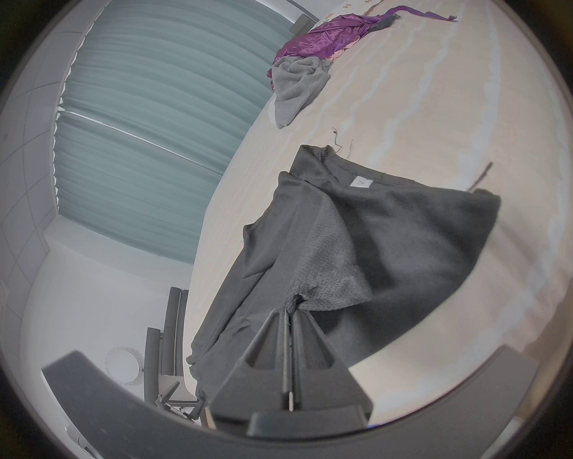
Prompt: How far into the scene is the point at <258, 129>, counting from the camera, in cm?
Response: approximately 69.2 cm

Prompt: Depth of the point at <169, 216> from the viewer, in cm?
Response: approximately 168.3 cm

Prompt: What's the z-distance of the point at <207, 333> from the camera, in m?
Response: approximately 0.294 m

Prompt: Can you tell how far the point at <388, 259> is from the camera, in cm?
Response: approximately 9.2 cm

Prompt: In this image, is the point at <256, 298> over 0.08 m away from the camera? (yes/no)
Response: yes

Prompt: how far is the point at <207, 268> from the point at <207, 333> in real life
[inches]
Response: approximately 10.5 in

